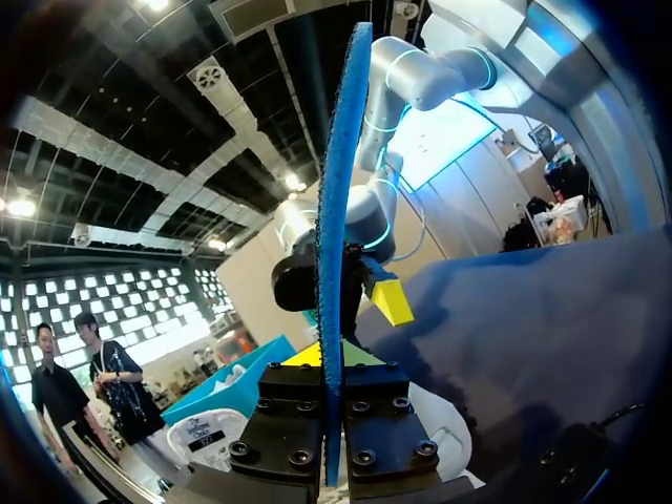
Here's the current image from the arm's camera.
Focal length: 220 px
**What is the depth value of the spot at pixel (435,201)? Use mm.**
2088

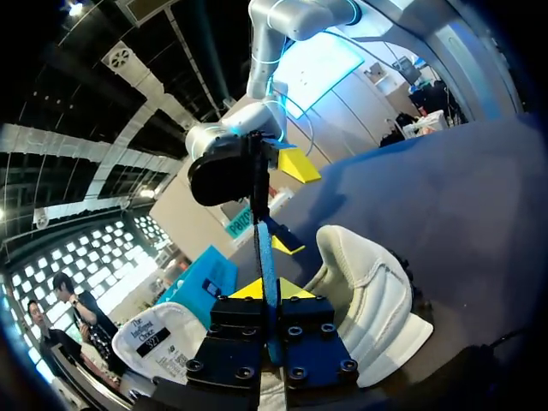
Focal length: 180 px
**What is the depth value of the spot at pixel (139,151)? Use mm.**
4685

